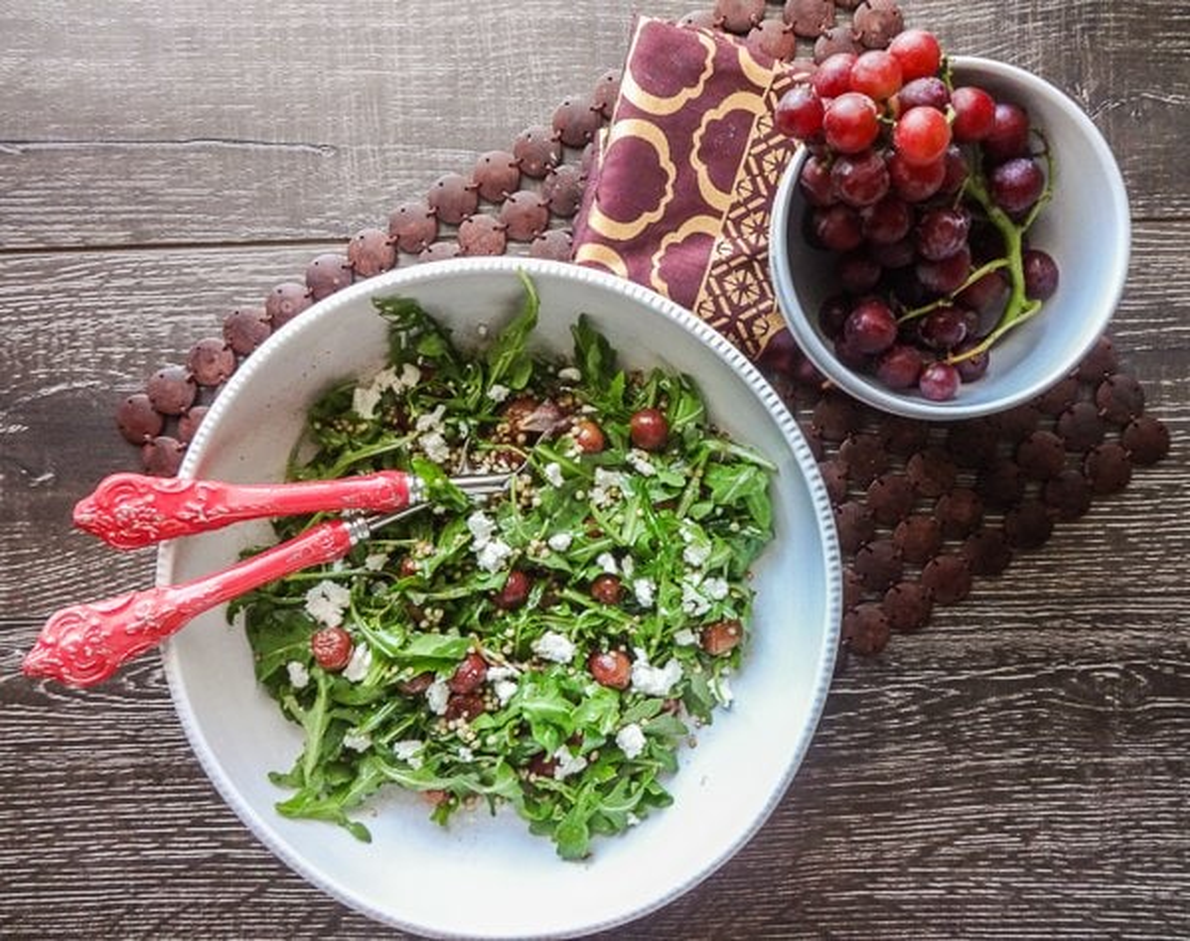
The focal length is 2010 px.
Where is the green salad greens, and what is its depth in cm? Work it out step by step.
Location: (515, 586)
Edge pixels: (364, 836), (654, 372)
Size in pixels = sqrt((654 - 364)^2 + (836 - 372)^2) = 547 px
True size: about 23.6 cm
Distance = focal length * true size / size in pixels = 2010 * 23.6 / 547 = 86.7 cm
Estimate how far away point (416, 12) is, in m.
0.900
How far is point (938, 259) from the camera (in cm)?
80.1
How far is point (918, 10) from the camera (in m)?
0.901
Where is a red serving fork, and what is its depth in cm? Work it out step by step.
Location: (201, 511)
Edge pixels: (22, 666), (507, 475)
Size in pixels = sqrt((507 - 22)^2 + (666 - 475)^2) = 521 px
True size: about 21.2 cm
Distance = focal length * true size / size in pixels = 2010 * 21.2 / 521 = 81.8 cm
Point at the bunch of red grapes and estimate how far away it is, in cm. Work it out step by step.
Location: (918, 213)
Edge pixels: (883, 50), (958, 388)
Size in pixels = sqrt((958 - 883)^2 + (388 - 50)^2) = 346 px
True size: about 13.9 cm
Distance = focal length * true size / size in pixels = 2010 * 13.9 / 346 = 80.7 cm
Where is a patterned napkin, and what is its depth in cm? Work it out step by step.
Location: (690, 177)
Edge pixels: (686, 26), (710, 324)
Size in pixels = sqrt((710 - 686)^2 + (324 - 26)^2) = 299 px
True size: about 13.1 cm
Distance = focal length * true size / size in pixels = 2010 * 13.1 / 299 = 88.1 cm
